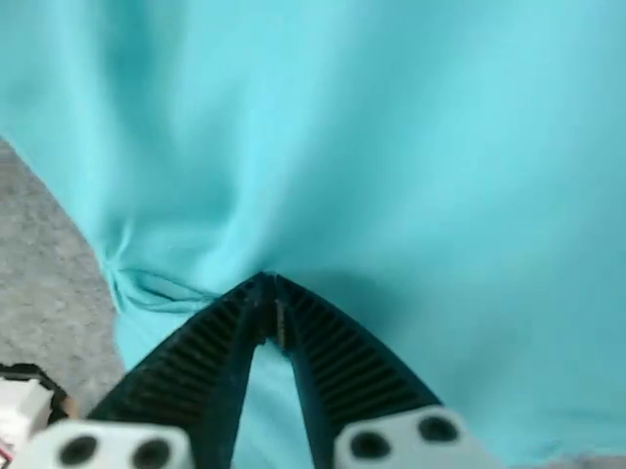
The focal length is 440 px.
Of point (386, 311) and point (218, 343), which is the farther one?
point (386, 311)

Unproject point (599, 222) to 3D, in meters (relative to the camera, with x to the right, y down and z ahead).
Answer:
(0.073, -0.002, 0.112)

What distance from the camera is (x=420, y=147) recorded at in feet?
0.363

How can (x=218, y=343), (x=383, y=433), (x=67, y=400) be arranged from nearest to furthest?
(x=383, y=433)
(x=218, y=343)
(x=67, y=400)

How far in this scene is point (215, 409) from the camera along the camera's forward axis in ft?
0.274

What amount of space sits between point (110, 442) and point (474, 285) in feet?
0.318

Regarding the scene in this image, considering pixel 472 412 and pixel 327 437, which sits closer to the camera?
pixel 327 437

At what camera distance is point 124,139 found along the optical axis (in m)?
0.115

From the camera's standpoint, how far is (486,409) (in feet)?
0.477

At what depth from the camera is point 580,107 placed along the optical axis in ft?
0.331

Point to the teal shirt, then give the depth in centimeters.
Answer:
(391,147), 11.1 centimeters

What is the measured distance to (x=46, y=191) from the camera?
0.432ft

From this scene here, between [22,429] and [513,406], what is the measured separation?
17.9cm

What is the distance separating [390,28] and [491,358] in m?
0.099

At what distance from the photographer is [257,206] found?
4.75 inches

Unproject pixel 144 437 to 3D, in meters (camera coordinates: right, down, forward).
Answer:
(-0.027, 0.035, 0.075)

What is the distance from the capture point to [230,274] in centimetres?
13.0

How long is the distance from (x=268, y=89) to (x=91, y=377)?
137 mm
